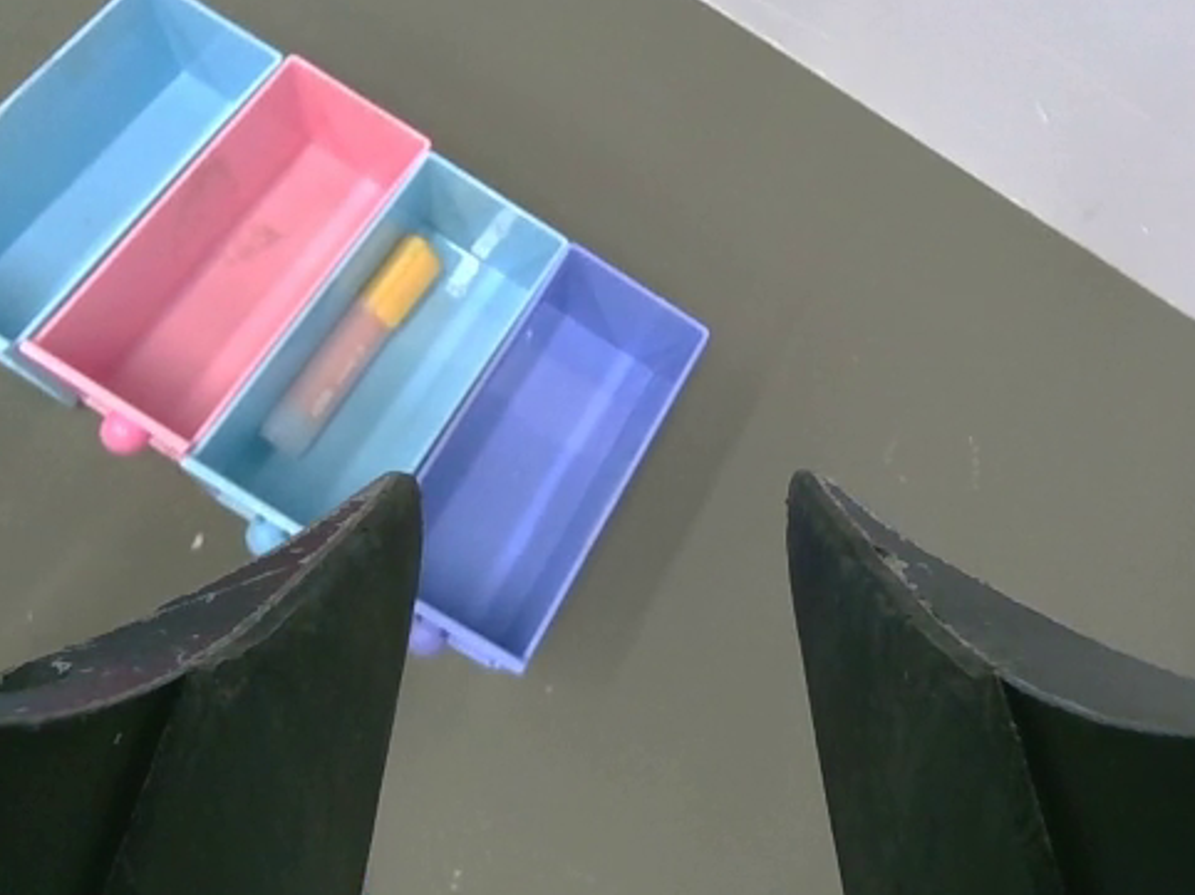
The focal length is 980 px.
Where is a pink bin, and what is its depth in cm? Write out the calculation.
Pixel: (189, 301)
Edge pixels: (97, 407), (373, 105)
Apparent span = √((373 - 97)² + (407 - 105)²) = 409 px
Actual span ≈ 17.2 cm
Depth = focal length × actual span / apparent span = 980 × 17.2 / 409 = 41.2 cm
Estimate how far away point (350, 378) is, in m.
0.45
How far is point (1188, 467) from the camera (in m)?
0.56
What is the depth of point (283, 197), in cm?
47.7
